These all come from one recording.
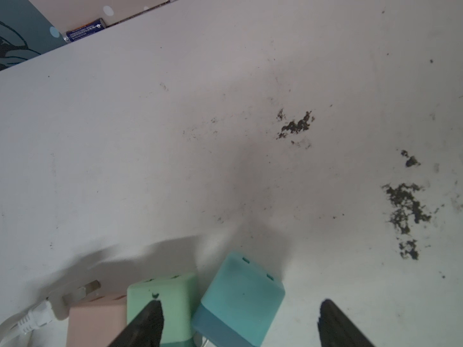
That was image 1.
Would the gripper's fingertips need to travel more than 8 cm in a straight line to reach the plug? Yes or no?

No.

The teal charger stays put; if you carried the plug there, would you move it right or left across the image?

Right.

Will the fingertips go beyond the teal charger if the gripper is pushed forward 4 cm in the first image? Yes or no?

Yes.

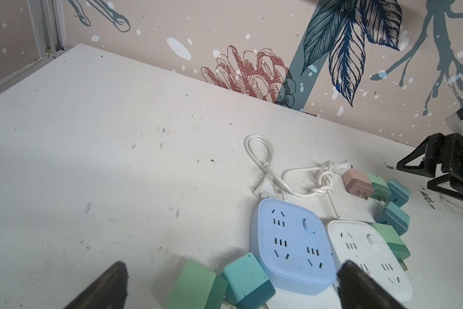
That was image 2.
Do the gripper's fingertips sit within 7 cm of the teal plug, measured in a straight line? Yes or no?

No.

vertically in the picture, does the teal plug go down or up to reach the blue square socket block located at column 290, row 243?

Up.

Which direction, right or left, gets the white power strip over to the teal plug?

Left.

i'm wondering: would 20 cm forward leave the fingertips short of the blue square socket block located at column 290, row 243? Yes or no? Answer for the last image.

No.

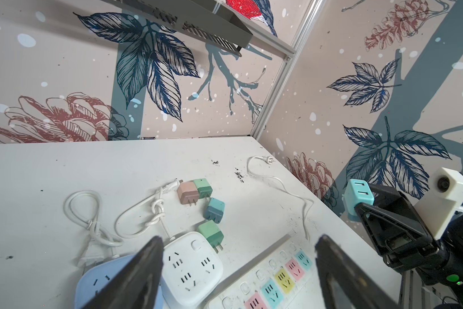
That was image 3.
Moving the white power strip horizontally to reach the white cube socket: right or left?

Left.

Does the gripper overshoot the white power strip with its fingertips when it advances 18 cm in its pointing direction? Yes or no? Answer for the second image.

Yes.

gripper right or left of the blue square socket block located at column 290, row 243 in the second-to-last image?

Left.

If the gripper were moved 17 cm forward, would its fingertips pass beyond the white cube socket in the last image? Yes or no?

Yes.

